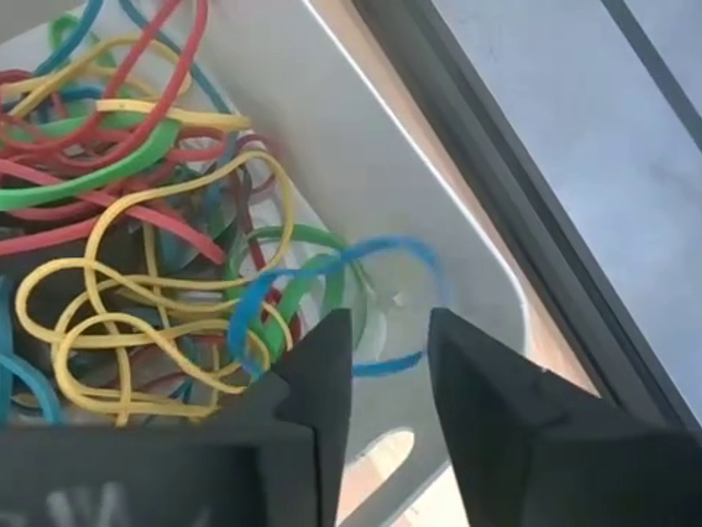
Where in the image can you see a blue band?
(341, 299)

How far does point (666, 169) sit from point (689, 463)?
1306 millimetres

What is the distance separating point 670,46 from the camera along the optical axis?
118.1 centimetres

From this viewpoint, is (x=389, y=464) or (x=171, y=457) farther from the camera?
(x=389, y=464)

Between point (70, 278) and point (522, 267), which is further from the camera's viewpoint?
point (522, 267)

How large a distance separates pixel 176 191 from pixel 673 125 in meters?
1.330

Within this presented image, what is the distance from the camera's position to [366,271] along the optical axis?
7.12 inches

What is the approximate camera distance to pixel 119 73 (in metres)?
0.171

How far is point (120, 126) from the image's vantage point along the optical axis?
0.147 m

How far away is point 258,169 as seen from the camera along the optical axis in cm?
18.8

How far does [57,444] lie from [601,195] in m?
1.183

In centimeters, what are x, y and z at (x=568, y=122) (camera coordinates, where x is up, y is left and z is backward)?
(31.5, -48.5, -106.9)

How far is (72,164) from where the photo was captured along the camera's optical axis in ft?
0.448

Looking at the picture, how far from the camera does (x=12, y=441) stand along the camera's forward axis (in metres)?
0.033

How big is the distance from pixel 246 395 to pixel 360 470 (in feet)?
0.420

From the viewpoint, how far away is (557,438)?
58mm

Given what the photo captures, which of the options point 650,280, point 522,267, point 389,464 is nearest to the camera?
point 389,464

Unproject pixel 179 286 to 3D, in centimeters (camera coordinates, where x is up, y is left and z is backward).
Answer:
(-0.7, 5.4, -14.7)
